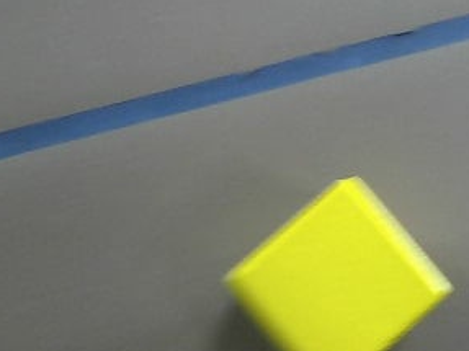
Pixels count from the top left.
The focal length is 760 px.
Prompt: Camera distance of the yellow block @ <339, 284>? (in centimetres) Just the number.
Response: 24.0

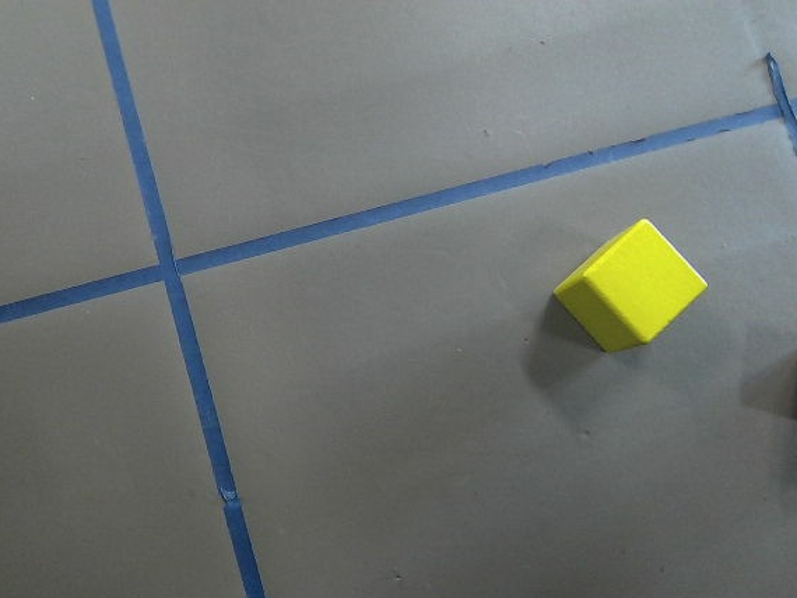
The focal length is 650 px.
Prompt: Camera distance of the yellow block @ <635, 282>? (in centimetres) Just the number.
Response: 34.2

